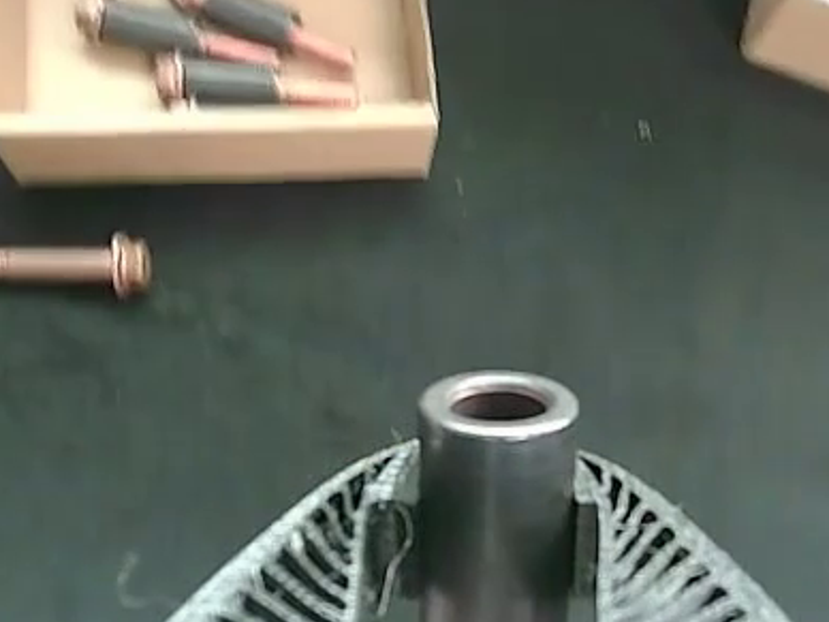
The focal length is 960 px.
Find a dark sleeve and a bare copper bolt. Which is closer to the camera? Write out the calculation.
Dark sleeve: pixel (496, 541), depth ≈ 11.6 cm
Bare copper bolt: pixel (33, 263), depth ≈ 33.8 cm
Compare the depths: 11.6 < 33.8
Answer: dark sleeve
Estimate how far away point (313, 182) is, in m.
0.381
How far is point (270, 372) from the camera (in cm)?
35.2
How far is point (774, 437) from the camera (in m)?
0.390
